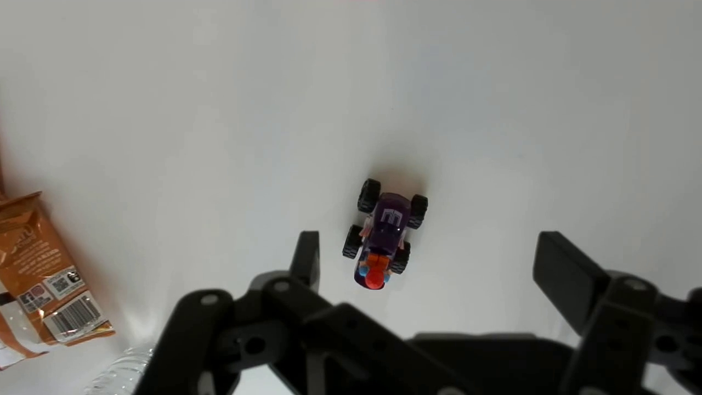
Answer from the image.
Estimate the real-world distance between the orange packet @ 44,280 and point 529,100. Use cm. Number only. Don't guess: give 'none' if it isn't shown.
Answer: 41.9
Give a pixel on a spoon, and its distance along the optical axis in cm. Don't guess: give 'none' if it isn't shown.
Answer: none
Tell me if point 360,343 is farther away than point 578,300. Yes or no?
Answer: No.
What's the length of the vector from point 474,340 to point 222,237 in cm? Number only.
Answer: 29.4
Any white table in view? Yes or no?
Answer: Yes.
